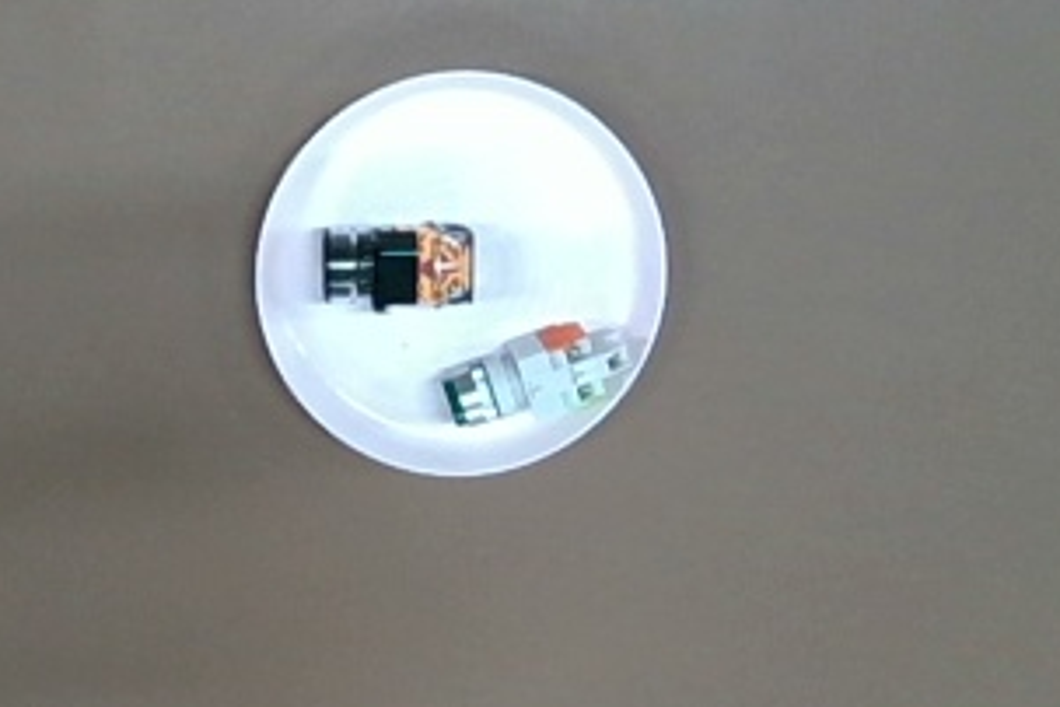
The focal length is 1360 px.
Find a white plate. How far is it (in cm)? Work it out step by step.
Position in the image: (484, 152)
Edges: (257, 274), (666, 274)
Size in the image = 666 - 257 = 409 px
Actual size: about 18.6 cm
Depth = focal length * actual size / size in the image = 1360 * 18.6 / 409 = 61.8 cm
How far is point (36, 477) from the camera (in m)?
0.646
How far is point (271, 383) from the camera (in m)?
0.637
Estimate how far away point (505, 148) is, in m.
0.610
